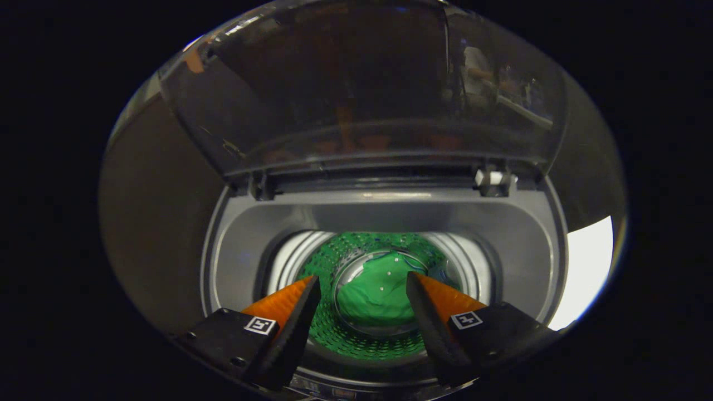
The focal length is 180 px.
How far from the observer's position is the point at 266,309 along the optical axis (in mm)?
89

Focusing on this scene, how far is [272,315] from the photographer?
0.274ft

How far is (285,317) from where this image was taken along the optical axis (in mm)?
84
